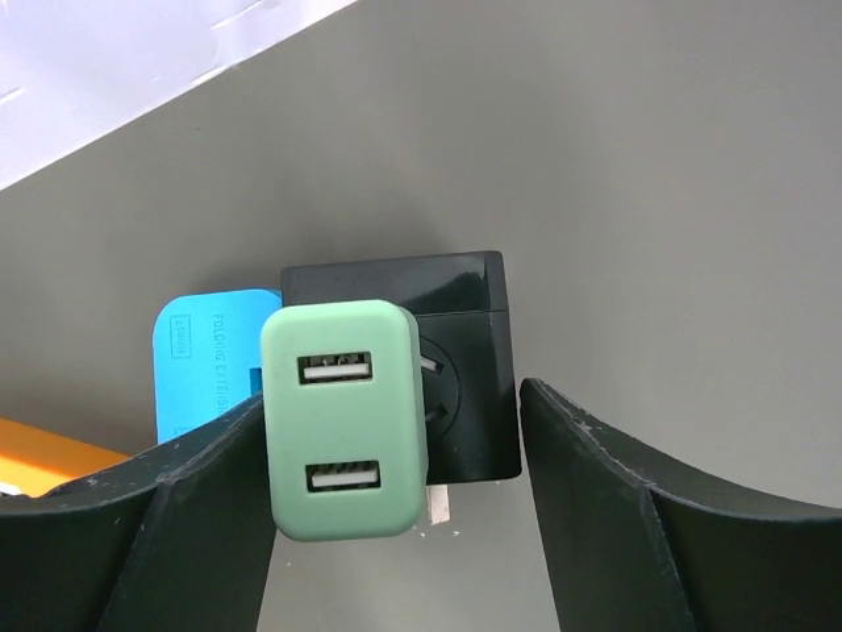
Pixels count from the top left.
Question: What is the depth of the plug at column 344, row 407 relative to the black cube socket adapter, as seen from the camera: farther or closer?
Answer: Closer

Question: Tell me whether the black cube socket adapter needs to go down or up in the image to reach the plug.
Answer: Down

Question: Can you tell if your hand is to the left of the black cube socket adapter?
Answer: Yes

